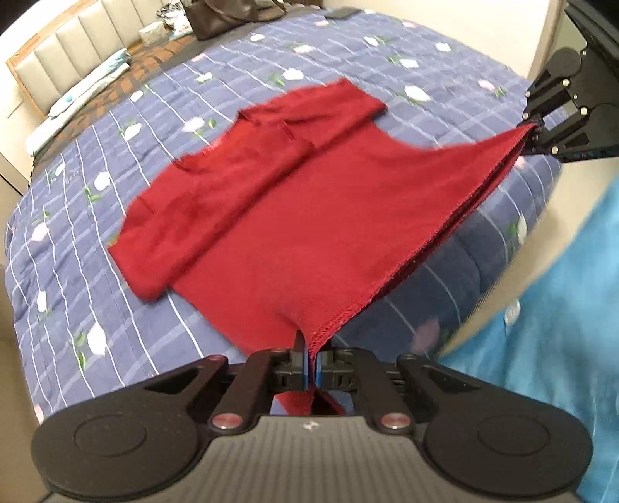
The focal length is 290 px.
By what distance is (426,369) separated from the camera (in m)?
0.09

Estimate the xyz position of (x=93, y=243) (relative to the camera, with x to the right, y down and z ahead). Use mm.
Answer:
(-420, -49, 433)

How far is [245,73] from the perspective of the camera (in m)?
0.58

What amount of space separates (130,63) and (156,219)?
128.2 cm

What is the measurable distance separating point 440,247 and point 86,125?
120.5 centimetres

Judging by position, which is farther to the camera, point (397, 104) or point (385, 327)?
point (397, 104)

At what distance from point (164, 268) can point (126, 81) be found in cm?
108.7

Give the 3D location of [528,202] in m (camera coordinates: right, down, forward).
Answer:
(0.375, -0.115, 0.384)

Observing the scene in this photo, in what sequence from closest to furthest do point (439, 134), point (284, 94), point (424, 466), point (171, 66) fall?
1. point (424, 466)
2. point (439, 134)
3. point (284, 94)
4. point (171, 66)

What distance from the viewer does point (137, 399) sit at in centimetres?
6.1

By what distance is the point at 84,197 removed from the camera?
48.1 centimetres

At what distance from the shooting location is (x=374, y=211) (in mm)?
350

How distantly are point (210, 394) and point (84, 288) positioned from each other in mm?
497

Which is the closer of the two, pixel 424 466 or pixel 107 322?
pixel 424 466

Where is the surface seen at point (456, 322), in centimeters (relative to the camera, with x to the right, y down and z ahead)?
(19.5, 7.1, 34.9)

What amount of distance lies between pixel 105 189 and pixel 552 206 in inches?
37.53

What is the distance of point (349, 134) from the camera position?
1.426 ft

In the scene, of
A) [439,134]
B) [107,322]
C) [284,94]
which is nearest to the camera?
[107,322]

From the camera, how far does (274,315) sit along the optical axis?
1.039 ft

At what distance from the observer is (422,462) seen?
0.149 feet

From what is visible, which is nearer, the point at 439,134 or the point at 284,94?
the point at 439,134

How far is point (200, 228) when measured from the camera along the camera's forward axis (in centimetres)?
38.1

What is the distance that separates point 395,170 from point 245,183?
0.711 ft
